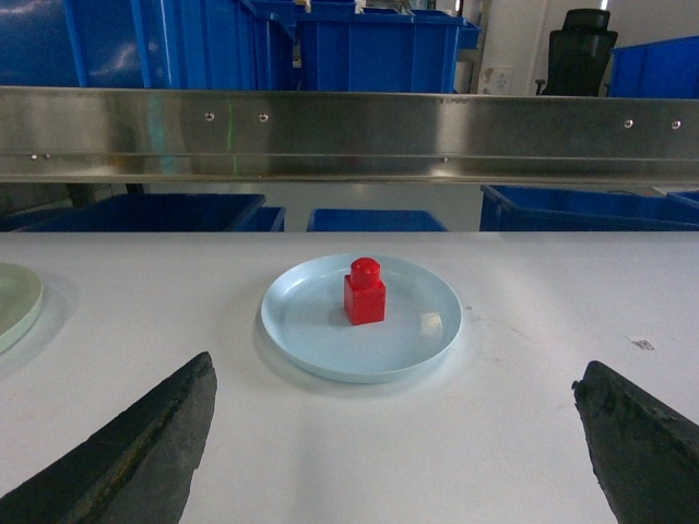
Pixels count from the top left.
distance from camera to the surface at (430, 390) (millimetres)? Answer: 342 millimetres.
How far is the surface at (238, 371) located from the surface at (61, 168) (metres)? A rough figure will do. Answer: 0.33 metres.
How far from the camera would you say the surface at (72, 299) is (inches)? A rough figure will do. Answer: 17 inches.
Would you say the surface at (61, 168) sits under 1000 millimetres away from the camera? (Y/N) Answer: Y.
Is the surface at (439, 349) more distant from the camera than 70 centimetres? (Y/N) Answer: N.
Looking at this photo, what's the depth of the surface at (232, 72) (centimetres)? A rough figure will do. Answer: 66 centimetres.
